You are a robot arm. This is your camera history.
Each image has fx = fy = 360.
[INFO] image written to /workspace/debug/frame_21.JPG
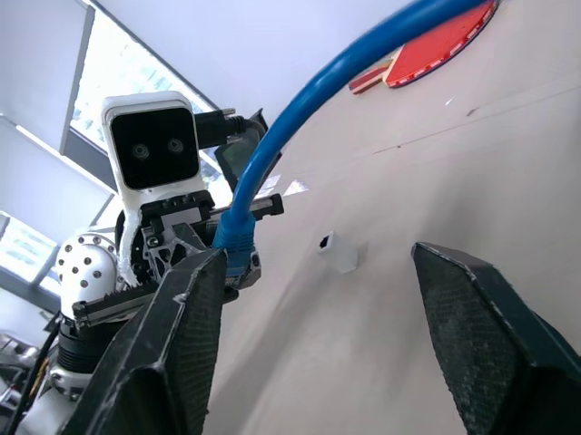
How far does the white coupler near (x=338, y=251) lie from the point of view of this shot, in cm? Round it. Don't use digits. twenty-nine centimetres
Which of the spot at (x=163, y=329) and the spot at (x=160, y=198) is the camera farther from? the spot at (x=160, y=198)
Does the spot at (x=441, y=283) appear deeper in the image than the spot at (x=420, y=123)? no
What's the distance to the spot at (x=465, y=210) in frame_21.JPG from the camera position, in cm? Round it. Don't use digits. twenty-four centimetres
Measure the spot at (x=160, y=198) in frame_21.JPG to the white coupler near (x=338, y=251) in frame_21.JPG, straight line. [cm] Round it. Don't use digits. fifteen centimetres
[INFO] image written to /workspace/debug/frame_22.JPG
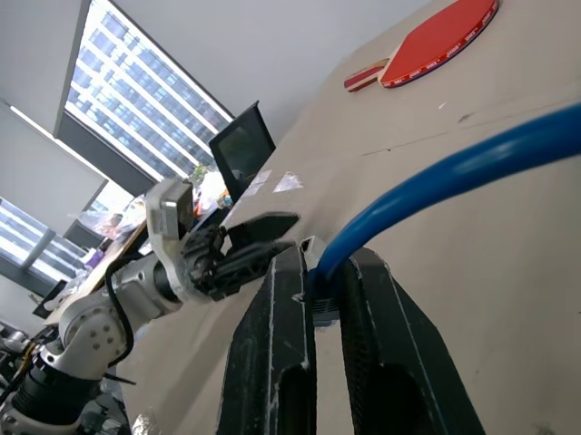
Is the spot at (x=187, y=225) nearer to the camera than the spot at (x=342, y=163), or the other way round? the spot at (x=187, y=225)
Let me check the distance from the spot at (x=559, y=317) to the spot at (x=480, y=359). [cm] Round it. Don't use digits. four centimetres
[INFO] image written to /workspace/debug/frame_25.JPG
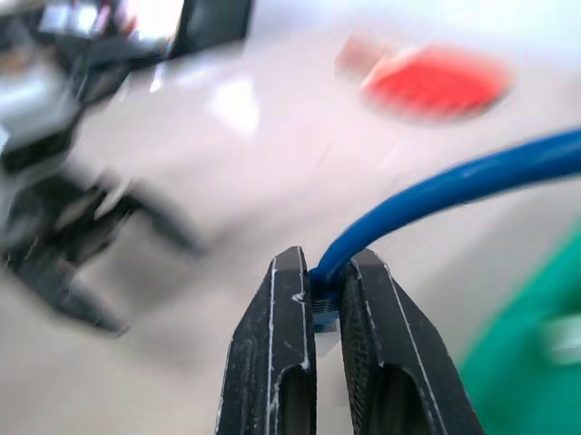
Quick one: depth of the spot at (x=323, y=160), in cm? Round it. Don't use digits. thirty-eight centimetres
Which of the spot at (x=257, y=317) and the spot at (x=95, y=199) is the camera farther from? the spot at (x=95, y=199)
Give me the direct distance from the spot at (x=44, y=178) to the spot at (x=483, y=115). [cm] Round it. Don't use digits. forty-five centimetres
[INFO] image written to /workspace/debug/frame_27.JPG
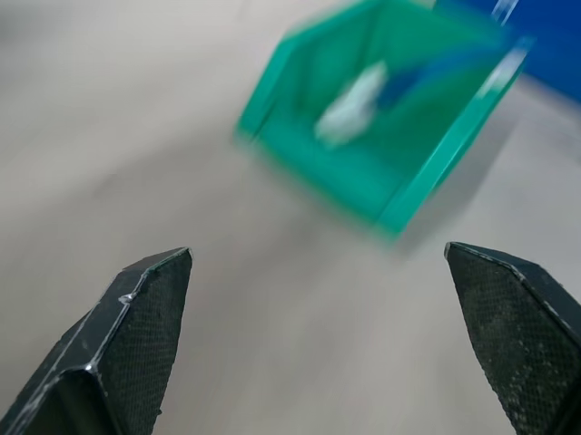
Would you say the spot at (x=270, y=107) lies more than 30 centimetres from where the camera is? no
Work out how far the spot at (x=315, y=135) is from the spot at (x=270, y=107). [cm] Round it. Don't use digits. three centimetres
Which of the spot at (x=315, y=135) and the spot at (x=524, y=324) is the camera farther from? the spot at (x=315, y=135)
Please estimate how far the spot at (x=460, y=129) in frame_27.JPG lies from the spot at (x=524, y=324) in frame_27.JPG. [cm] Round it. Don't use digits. fourteen centimetres
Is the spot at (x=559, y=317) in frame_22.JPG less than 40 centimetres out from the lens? yes
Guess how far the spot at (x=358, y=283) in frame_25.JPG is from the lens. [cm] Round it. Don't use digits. seven centimetres
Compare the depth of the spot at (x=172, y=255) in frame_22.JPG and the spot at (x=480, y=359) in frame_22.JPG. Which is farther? the spot at (x=172, y=255) in frame_22.JPG
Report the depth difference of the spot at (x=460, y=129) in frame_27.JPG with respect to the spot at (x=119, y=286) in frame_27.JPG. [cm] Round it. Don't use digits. eleven centimetres
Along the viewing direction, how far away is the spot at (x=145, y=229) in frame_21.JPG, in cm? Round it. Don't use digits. nineteen centimetres
